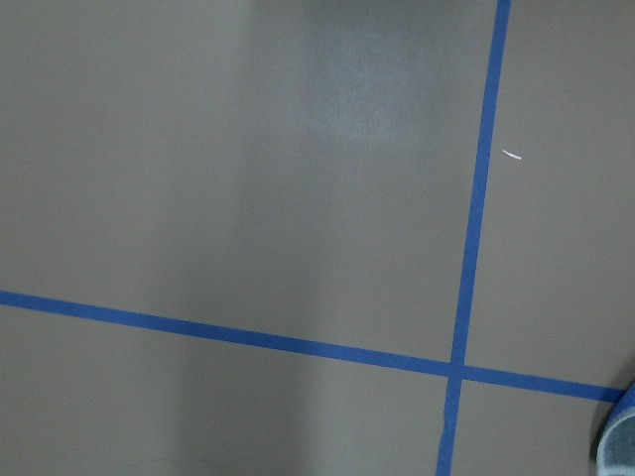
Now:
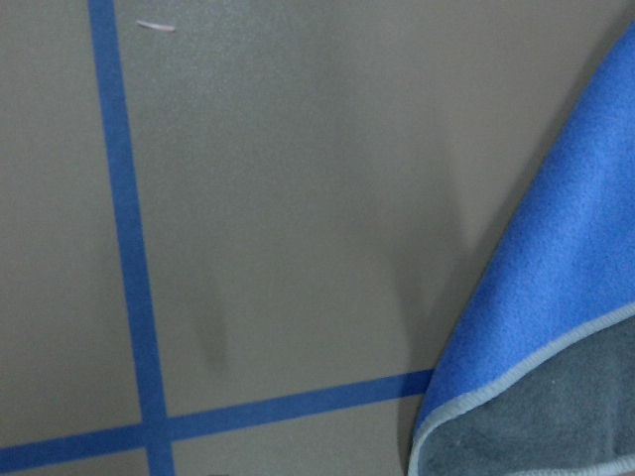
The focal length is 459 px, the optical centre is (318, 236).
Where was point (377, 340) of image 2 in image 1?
[593, 361]
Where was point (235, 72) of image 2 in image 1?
[549, 188]
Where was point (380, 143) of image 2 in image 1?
out of view
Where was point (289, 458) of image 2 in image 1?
[525, 412]
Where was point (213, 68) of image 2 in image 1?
[537, 183]
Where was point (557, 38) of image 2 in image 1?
out of view
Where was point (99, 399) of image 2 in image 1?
[432, 344]
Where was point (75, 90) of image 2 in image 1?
[462, 178]
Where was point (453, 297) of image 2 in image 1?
out of view
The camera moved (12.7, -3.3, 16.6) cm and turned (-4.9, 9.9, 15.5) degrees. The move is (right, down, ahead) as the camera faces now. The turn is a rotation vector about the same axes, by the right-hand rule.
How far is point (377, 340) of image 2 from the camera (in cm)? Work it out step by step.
Same point in image 1: (593, 361)
Lens distortion: small
With the camera's turn undone = (593, 361) rotated by (4.9, -9.9, -15.5) degrees = (508, 251)
Disparity in x = 508 − 377 = 131 px
Pixels from centre = 508 − 318 = 190 px
Depth = (focal length × move right − pixels from centre × move ahead) / disparity = (459 × 12.7 − 190 × 16.6) / 131 = (5829.3 − 3154) / 131 = 2675.3 / 131 = 20.4 cm
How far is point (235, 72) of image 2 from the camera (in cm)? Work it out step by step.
Same point in image 1: (549, 188)
Lens distortion: small
With the camera's turn undone = (549, 188) rotated by (4.9, -9.9, -15.5) degrees = (436, 105)
Disparity in x = 436 − 235 = 201 px
Pixels from centre = 436 − 318 = 118 px
Depth = (focal length × move right − pixels from centre × move ahead) / disparity = (459 × 12.7 − 118 × 16.6) / 201 = (5829.3 − 1958.8) / 201 = 3870.5 / 201 = 19.3 cm
